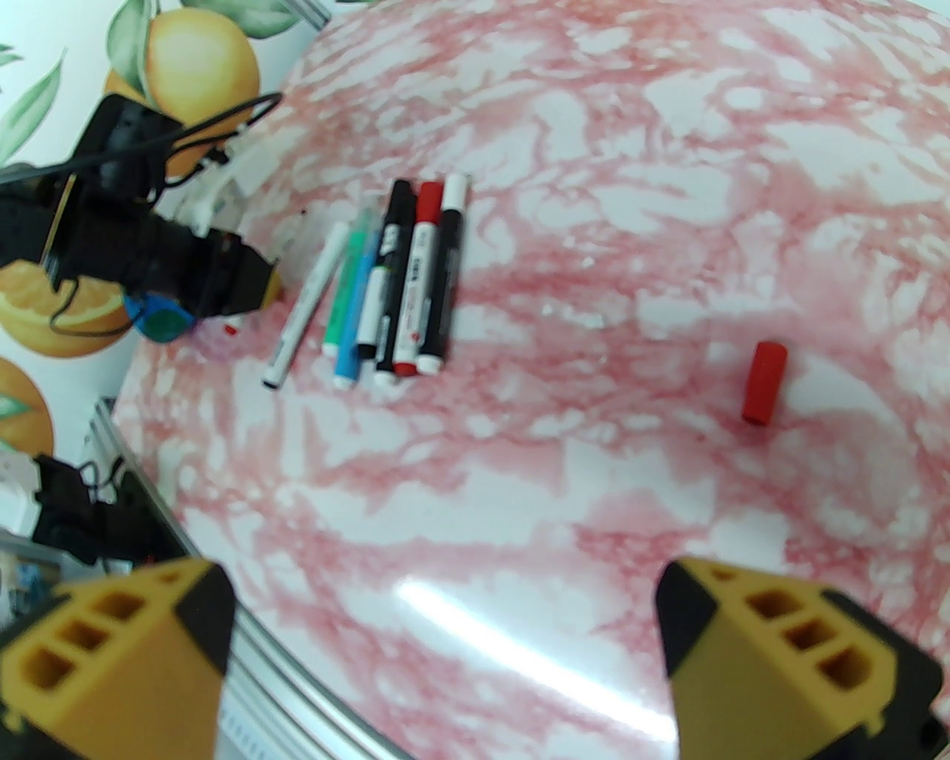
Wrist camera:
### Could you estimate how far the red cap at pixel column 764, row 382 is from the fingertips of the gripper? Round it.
~18 centimetres

